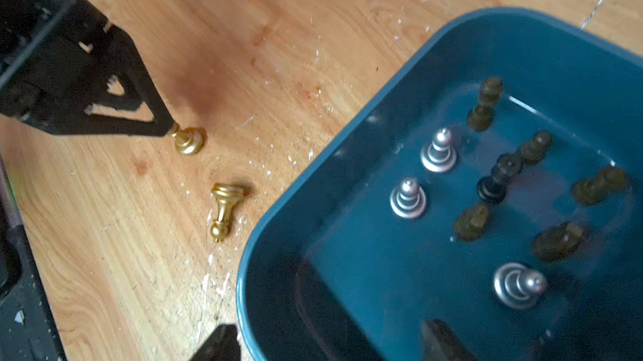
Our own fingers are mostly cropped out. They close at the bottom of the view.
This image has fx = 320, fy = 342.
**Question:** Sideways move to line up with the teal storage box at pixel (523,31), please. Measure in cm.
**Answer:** 12.3 right

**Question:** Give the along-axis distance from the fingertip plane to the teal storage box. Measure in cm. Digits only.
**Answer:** 15.4

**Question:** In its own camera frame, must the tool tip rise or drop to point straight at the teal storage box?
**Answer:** up

